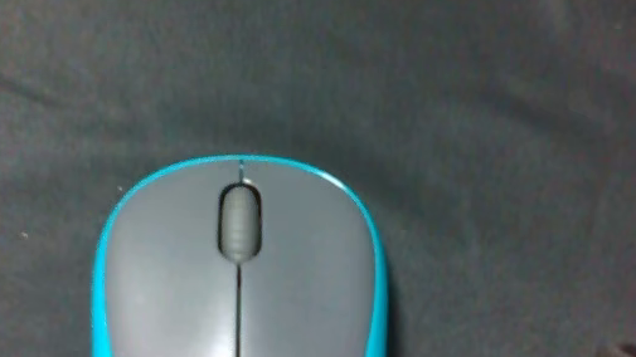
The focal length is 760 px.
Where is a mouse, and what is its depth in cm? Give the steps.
Pixel: (241, 288)
Edges: (92, 333), (387, 333)
Size in pixels = 387 − 92 = 295 px
True size ≈ 5.4 cm
Depth = focal length × true size ÷ size in pixels = 760 × 5.4 ÷ 295 = 13.9 cm
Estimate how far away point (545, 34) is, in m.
0.187
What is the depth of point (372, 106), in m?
0.181
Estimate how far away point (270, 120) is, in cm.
17.8
